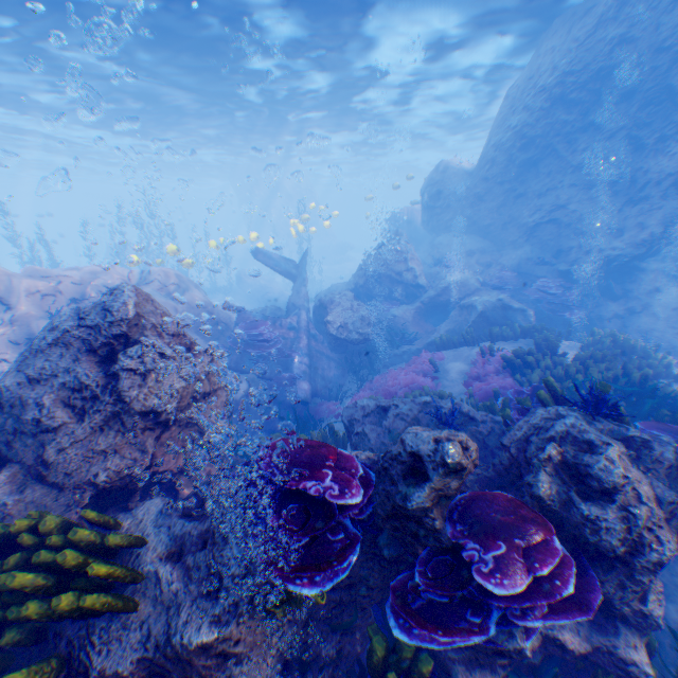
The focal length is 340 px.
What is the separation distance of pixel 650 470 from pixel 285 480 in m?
4.02

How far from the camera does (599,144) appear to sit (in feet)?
41.9

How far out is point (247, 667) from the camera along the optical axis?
284 centimetres

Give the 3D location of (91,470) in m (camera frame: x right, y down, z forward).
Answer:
(-2.67, 1.43, 3.66)

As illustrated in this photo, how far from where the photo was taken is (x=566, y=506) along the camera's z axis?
10.6ft

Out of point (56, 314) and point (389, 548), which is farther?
point (56, 314)

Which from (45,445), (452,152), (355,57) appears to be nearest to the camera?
(45,445)

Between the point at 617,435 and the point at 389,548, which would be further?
the point at 617,435

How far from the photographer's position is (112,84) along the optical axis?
17719mm

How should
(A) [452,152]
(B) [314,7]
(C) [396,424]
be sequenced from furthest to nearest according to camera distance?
(A) [452,152] > (B) [314,7] > (C) [396,424]

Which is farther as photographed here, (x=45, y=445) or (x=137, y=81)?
(x=137, y=81)

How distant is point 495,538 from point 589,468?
128 centimetres

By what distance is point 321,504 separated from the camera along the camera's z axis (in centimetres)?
286

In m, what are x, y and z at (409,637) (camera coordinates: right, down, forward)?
(0.55, 2.33, 2.64)

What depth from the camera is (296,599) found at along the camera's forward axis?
2896 millimetres

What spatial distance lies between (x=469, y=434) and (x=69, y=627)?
5367 mm

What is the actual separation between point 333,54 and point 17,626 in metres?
19.8

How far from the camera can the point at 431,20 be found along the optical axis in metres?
12.9

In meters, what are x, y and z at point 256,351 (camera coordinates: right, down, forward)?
(-2.79, 0.41, 11.52)

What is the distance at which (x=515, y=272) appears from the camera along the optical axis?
15430 millimetres

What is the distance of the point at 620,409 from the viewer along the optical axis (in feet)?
14.5

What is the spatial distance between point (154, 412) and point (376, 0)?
15061 millimetres

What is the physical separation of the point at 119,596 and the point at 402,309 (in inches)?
530
